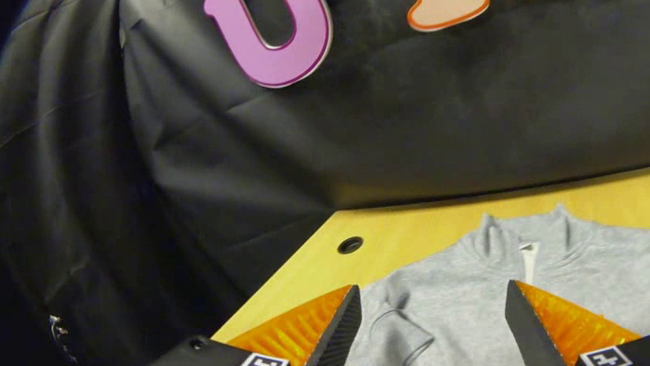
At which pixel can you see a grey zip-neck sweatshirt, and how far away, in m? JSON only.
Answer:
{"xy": [577, 277], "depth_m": 0.211}

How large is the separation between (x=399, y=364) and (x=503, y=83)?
424 mm

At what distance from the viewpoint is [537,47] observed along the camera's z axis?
0.289m

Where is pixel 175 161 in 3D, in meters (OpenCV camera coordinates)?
(-0.403, -0.053, 0.719)

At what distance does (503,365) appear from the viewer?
0.173 meters

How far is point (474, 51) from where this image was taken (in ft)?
1.118

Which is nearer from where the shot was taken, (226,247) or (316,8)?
(316,8)

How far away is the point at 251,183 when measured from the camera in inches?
27.15

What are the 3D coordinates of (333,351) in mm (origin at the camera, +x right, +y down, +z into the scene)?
(-3, 75, 103)

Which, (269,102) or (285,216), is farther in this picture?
(285,216)

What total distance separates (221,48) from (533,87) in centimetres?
57.0

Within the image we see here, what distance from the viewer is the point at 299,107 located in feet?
1.744

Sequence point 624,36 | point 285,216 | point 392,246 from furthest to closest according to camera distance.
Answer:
point 285,216, point 392,246, point 624,36

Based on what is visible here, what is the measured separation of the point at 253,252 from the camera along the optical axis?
748 mm

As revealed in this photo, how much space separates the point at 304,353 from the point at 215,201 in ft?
2.250

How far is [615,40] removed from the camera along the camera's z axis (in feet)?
0.700

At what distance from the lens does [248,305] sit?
0.536 m

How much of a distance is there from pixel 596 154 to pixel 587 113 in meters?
0.077

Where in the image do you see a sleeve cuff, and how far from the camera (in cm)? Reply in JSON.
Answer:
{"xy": [391, 343], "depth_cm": 27.7}
